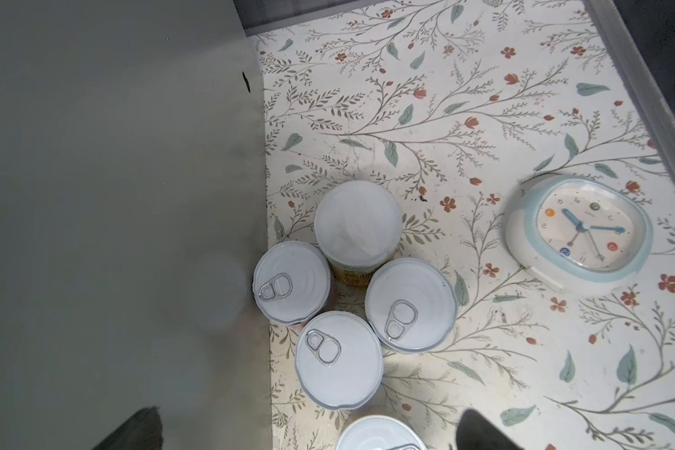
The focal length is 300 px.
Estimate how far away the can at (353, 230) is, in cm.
25.7
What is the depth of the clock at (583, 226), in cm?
25.8
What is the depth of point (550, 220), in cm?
28.4
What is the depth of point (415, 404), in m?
0.28
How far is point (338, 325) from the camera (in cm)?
26.2
